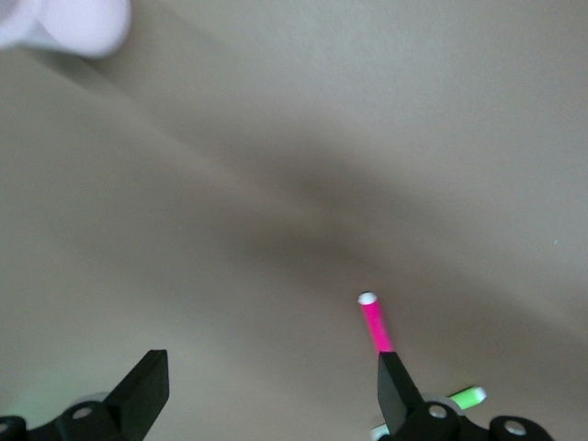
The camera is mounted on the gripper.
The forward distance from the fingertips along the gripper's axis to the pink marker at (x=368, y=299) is 184 mm.
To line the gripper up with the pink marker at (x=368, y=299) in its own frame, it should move 81 mm right and 27 mm down.
